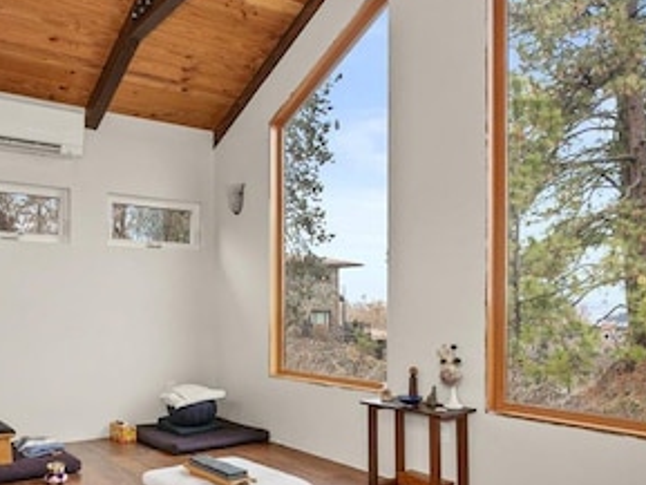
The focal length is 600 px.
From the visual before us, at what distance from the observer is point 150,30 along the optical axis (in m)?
4.17

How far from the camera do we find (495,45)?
3.75m

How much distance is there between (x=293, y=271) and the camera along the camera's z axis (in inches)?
199

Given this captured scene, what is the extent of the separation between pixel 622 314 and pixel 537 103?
47.7 inches

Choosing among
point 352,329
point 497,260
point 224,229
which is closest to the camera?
point 497,260

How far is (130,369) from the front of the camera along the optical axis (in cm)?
503

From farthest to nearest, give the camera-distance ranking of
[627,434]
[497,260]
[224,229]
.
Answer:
[224,229] > [497,260] > [627,434]

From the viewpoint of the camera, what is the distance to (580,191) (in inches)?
137

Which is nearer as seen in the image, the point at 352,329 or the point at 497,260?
the point at 497,260

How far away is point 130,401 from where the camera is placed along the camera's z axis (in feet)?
16.4

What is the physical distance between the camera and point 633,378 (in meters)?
3.20

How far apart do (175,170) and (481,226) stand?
117 inches

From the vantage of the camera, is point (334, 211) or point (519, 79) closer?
point (519, 79)

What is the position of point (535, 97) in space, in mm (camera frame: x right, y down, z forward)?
(1100, -767, 3680)

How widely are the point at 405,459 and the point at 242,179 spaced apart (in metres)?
2.83

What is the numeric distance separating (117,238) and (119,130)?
932mm

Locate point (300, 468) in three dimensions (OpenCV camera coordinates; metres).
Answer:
(-0.18, 1.59, 4.14)

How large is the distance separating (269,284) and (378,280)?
1125 millimetres

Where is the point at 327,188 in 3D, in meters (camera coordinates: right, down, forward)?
(-0.01, -0.40, 4.86)

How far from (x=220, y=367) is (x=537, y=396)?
2973 mm

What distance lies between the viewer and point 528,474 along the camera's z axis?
3311mm

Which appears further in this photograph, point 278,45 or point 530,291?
point 278,45

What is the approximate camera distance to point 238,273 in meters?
5.43
